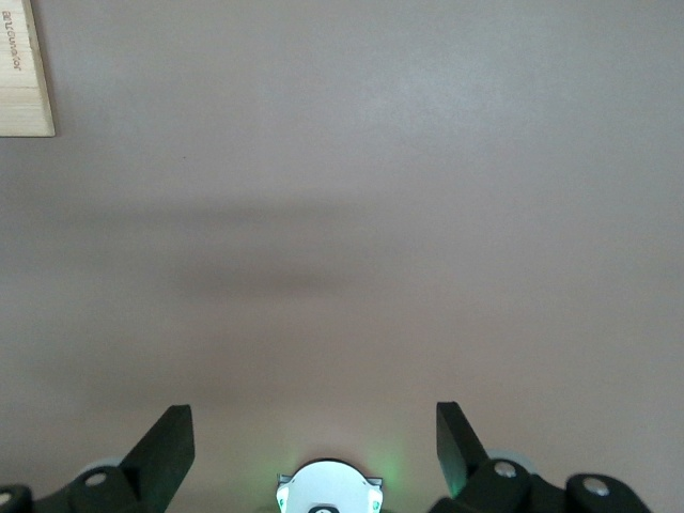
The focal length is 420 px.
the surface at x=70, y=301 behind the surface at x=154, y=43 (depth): 10.8 cm
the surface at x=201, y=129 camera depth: 58.3 cm
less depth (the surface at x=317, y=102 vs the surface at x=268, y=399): the surface at x=317, y=102
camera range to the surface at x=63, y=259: 64.3 cm
